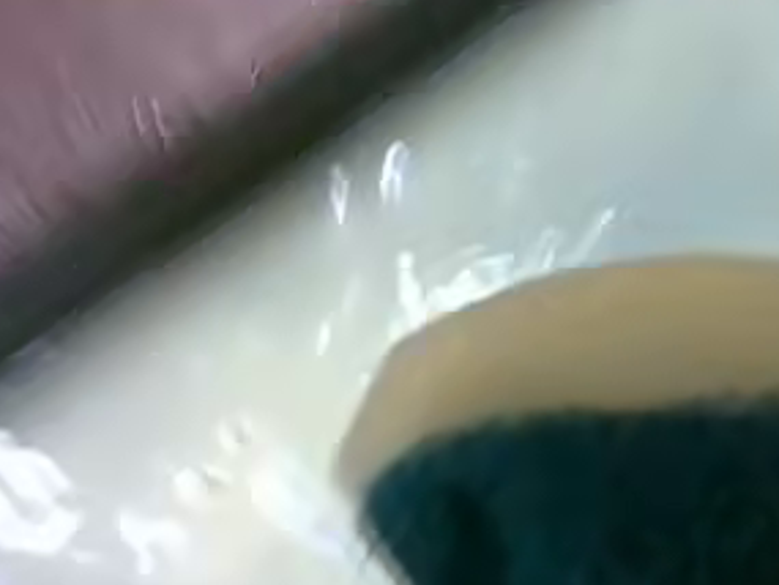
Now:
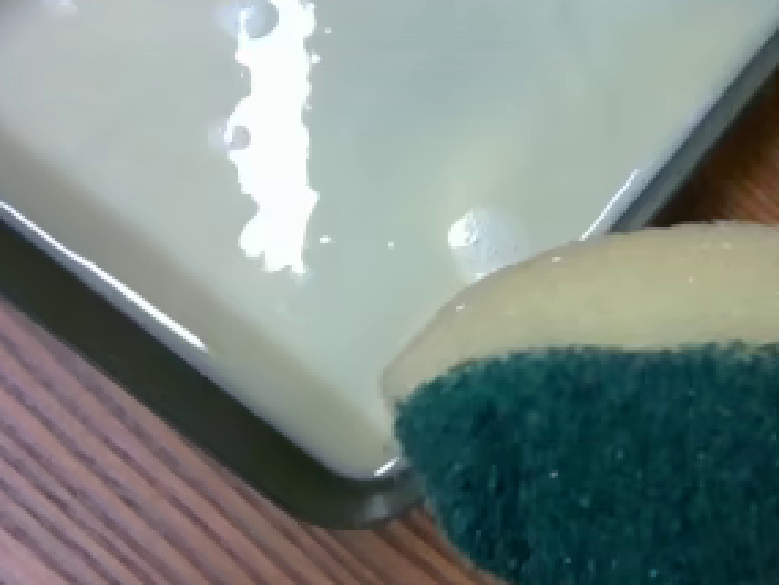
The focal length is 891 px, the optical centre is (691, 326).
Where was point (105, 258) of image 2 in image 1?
out of view
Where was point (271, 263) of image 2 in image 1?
out of view
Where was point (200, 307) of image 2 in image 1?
out of view
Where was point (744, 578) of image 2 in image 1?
on the gripper
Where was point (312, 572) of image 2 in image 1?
out of view
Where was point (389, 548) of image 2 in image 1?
out of view
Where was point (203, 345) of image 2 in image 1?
out of view
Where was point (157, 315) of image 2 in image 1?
out of view
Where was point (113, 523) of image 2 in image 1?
out of view
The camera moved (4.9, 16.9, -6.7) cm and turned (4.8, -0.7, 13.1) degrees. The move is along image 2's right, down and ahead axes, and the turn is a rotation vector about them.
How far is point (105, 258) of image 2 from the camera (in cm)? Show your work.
In image 1: out of view, so can't triangulate
Depth ≈ 23.3 cm
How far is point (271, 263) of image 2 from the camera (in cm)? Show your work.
In image 1: out of view, so can't triangulate
Depth ≈ 24.3 cm
